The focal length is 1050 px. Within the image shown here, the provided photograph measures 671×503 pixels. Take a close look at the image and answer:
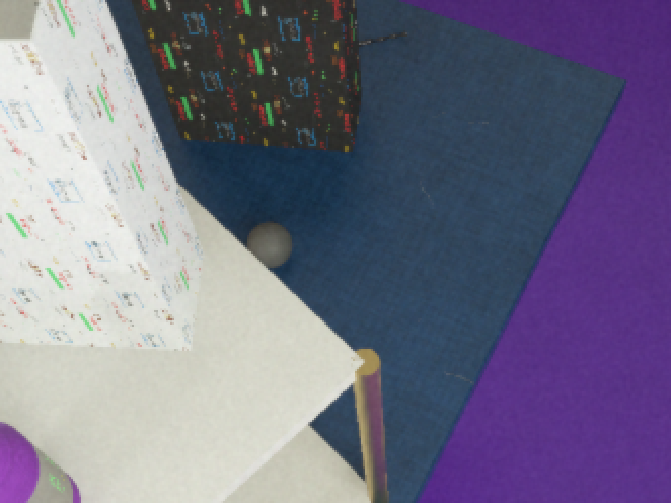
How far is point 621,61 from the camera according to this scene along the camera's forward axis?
1898 mm

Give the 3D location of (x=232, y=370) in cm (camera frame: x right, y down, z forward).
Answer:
(-5.5, 6.3, 55.4)

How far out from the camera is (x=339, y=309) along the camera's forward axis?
2.964 ft

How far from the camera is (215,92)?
914mm

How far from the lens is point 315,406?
21.36 inches

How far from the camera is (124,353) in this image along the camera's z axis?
22.14 inches

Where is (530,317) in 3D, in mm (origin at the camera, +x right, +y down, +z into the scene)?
(309, 106, 1691)

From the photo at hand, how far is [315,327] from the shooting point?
0.563 m

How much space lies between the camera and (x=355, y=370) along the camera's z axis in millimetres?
550

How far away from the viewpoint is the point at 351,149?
3.174 ft

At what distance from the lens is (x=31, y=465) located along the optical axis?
0.455m
